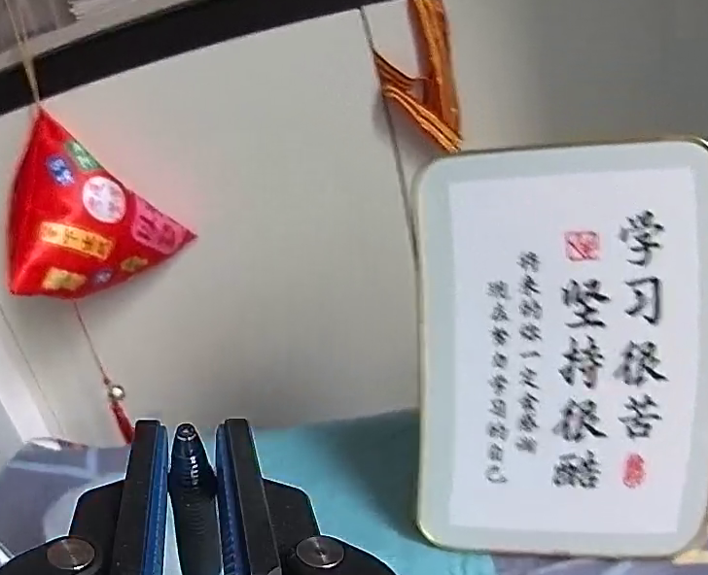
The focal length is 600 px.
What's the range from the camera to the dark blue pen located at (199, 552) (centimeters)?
~10.9 centimeters
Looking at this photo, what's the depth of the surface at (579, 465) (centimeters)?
~33.1 centimeters
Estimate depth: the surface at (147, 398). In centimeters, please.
~74.0 centimeters
